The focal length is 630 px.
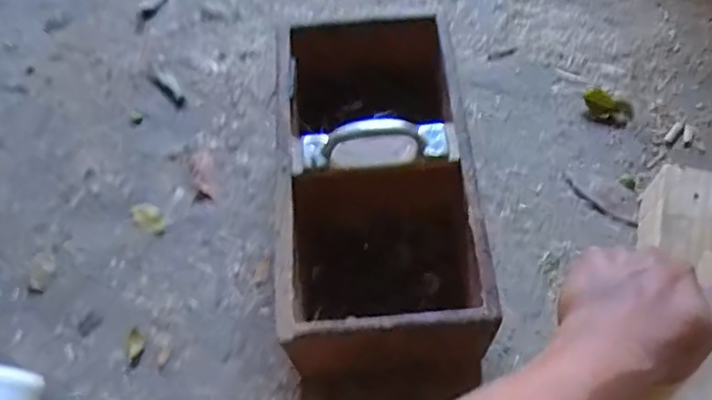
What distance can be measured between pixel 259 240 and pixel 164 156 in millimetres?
173

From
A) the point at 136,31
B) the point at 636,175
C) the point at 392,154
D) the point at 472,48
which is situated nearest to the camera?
the point at 392,154

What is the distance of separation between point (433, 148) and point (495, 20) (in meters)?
0.34

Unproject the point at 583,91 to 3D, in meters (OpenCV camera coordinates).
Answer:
(0.270, -0.129, 0.737)

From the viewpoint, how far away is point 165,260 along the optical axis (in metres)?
0.67

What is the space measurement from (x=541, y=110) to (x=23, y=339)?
61.4 cm

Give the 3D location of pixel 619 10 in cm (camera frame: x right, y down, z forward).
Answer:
(34.1, -24.7, 80.2)

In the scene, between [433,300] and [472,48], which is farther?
[472,48]

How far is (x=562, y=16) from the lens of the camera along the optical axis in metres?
0.80

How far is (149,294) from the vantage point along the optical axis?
25.57 inches

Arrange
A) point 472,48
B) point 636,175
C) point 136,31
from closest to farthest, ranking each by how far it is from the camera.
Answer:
point 636,175 → point 472,48 → point 136,31

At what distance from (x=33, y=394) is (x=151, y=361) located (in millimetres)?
102

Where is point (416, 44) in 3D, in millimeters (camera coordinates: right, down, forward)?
(69, -176, 704)

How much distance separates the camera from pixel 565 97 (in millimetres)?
737

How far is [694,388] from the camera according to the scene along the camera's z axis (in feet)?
1.29

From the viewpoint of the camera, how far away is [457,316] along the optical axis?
47.5cm

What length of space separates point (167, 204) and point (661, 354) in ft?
1.72

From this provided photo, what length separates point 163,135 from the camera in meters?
0.76

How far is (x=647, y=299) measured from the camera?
38.3cm

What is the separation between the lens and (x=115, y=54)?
85.1 cm

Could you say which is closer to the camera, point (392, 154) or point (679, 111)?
point (392, 154)

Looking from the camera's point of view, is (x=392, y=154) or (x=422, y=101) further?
(x=422, y=101)

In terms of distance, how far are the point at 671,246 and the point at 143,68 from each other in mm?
672
